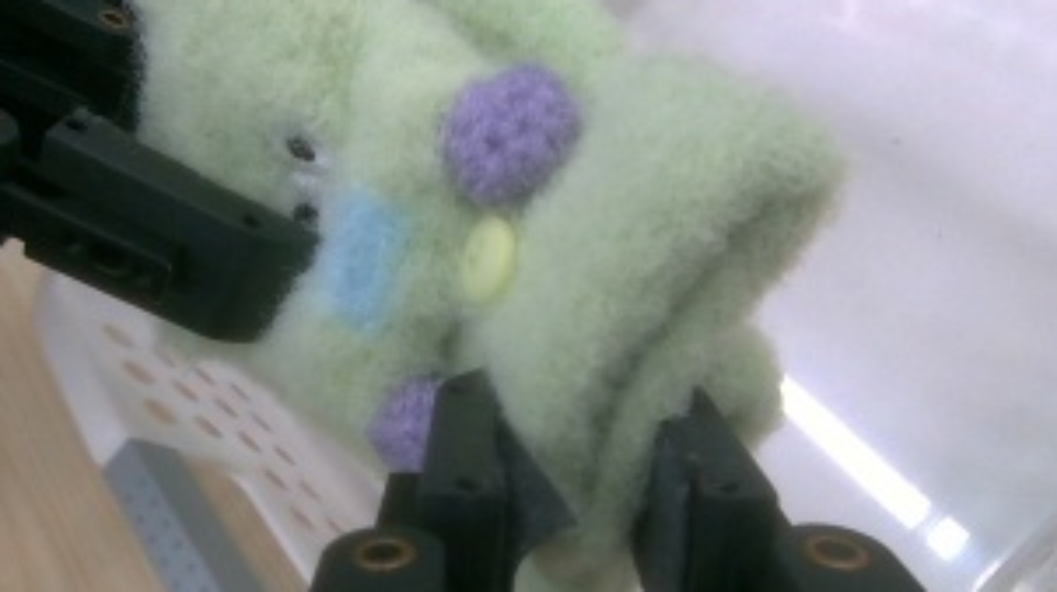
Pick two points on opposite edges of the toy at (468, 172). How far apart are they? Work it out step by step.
Real size ≈ 7.8 cm
Edges: (290, 401), (600, 3)
Apparent size = √((600 − 290)² + (401 − 3)²) = 504 px
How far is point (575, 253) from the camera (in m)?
0.084
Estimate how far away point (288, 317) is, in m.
0.125
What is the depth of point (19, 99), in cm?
13.6
